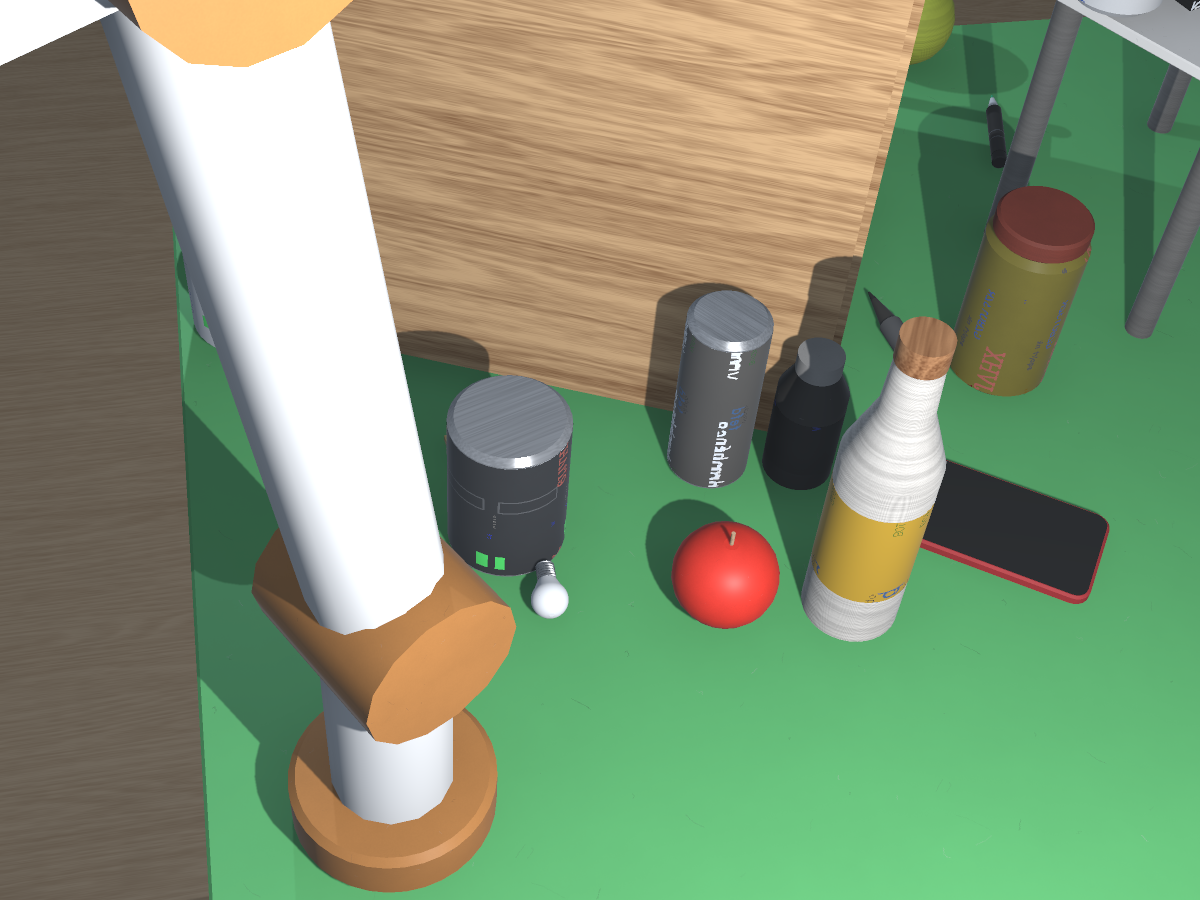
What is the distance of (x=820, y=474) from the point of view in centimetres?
107.2

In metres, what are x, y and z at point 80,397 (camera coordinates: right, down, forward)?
(-0.733, -0.074, 2.314)

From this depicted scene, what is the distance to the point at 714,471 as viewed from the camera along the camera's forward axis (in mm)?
1056

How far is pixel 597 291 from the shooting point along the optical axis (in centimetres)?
105.3

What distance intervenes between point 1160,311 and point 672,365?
36.9 cm

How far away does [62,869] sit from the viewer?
1.842 metres

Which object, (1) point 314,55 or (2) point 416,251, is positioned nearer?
(1) point 314,55

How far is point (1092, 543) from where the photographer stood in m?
1.053

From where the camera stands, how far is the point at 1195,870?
0.912 meters

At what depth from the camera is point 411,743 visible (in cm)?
80.6

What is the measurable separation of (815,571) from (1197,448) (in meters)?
0.325

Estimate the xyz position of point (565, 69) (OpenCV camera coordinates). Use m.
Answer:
(-0.020, -0.217, 0.934)

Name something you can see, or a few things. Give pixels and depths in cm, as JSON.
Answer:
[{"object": "can", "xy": [718, 387], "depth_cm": 99.8}]

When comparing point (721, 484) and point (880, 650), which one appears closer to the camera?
point (880, 650)

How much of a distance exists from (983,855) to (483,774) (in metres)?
0.281

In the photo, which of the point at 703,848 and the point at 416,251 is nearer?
the point at 703,848

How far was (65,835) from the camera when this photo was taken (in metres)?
1.869

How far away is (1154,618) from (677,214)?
15.39 inches
